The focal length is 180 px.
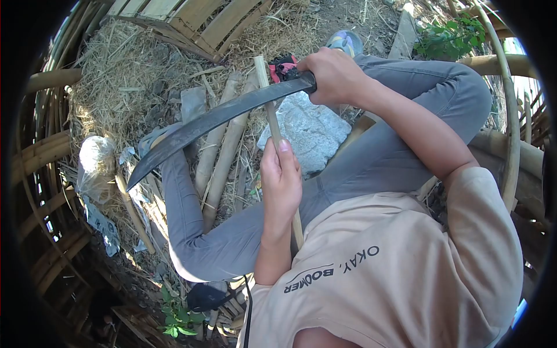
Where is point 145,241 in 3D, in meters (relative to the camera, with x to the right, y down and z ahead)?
(-0.724, 0.322, 0.685)

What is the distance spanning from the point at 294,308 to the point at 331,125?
0.420 meters

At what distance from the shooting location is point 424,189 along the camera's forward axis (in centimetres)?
44.8

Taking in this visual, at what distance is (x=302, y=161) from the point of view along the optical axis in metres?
0.478

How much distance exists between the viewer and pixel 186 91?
499mm

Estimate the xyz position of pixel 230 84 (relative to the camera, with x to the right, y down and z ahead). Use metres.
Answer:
(-0.156, -0.284, 0.461)

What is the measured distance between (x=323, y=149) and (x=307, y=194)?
0.151 meters

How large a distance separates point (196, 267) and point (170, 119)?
512mm

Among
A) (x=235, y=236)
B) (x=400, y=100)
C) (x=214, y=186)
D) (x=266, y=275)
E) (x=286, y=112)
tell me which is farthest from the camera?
(x=214, y=186)

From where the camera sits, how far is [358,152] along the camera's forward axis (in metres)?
0.356

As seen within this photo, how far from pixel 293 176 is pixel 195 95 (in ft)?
1.645

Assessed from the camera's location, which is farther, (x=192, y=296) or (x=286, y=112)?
(x=192, y=296)

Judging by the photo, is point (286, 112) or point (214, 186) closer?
point (286, 112)

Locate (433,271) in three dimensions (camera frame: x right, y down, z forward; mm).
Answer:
(138, 85, 102)

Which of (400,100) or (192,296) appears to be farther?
(192,296)

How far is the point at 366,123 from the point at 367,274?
41.1 cm

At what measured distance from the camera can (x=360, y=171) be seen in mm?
327

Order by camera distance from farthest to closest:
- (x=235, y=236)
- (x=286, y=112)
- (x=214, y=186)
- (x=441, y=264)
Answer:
(x=214, y=186) → (x=286, y=112) → (x=235, y=236) → (x=441, y=264)

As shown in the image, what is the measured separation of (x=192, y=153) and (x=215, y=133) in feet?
0.521

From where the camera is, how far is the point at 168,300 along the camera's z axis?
68.6cm

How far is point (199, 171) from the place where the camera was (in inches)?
21.41

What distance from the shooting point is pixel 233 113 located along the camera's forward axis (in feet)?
0.645

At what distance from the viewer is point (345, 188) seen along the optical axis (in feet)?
1.118
